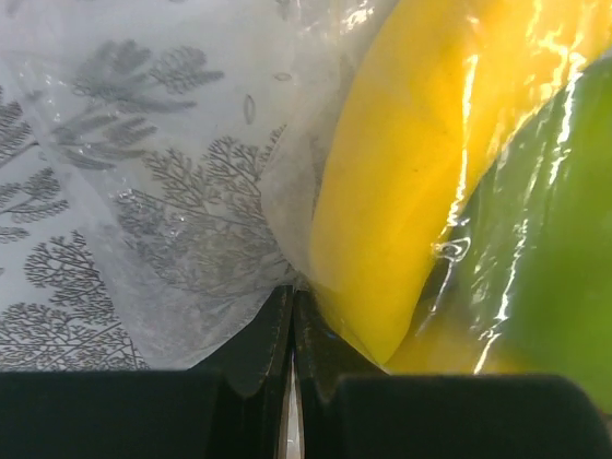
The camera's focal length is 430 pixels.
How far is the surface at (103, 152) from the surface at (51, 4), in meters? 0.03 m
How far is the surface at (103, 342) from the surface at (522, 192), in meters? 0.15 m
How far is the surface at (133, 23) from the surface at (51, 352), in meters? 0.12 m
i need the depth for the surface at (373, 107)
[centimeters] 11 cm
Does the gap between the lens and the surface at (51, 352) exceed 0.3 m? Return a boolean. false
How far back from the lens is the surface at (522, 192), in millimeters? 126 mm
